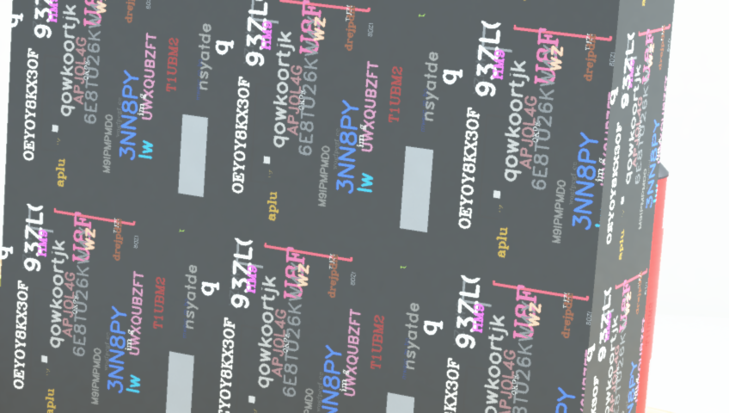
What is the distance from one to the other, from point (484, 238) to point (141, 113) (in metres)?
0.128

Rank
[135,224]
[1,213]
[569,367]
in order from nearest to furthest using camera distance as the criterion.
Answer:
[569,367] → [135,224] → [1,213]

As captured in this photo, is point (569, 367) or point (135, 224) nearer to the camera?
point (569, 367)

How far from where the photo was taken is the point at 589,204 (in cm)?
73.4

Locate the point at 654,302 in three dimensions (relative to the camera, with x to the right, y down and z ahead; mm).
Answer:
(120, 40, 993)

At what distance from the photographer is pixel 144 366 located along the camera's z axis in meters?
0.809

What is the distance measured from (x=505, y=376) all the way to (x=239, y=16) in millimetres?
144

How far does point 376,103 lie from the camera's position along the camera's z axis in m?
0.759

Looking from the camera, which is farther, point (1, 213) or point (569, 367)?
point (1, 213)

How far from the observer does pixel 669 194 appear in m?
4.024

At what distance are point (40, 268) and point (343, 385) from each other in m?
0.119

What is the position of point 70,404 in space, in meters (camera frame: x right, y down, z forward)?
(-0.101, 0.068, 0.824)

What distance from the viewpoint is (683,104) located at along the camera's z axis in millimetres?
3996

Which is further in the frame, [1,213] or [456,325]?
[1,213]

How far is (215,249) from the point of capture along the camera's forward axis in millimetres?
791

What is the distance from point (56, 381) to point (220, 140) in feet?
0.357

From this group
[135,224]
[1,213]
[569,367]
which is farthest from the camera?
[1,213]

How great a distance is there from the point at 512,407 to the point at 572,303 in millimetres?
40

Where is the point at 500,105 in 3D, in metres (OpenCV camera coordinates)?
(0.042, -0.031, 0.741)

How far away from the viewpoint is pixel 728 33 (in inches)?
156.60

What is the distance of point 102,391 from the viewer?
81.8 centimetres

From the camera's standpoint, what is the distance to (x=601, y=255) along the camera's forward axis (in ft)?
2.426
